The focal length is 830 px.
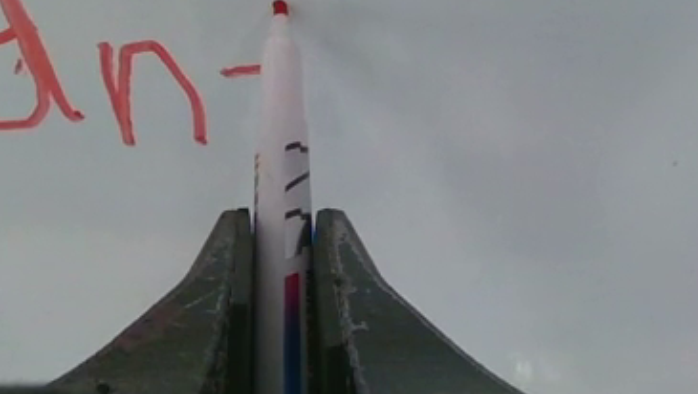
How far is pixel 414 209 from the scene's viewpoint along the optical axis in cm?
23.2

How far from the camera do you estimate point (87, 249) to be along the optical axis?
0.243 m

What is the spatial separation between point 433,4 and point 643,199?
3.57 inches

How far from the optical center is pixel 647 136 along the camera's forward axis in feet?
0.697

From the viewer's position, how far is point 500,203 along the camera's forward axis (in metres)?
0.231

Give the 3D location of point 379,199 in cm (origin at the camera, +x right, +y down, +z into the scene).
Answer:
(0.8, 0.0, 22.9)

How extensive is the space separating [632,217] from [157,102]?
134 mm

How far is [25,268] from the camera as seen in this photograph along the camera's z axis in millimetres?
250

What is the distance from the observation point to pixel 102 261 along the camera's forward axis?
0.247 metres

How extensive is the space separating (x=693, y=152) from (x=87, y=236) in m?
0.168

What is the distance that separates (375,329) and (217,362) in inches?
0.73

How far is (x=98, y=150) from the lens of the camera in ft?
0.695

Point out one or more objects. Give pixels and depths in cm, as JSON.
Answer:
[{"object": "white red-tipped marker", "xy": [278, 106], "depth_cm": 15.4}]

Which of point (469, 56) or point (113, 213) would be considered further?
point (113, 213)

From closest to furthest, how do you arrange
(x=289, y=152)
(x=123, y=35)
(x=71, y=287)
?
(x=289, y=152) < (x=123, y=35) < (x=71, y=287)

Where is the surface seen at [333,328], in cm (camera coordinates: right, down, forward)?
(-0.2, 1.4, 9.2)

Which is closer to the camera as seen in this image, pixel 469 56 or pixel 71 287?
pixel 469 56

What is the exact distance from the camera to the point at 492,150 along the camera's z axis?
0.215 metres
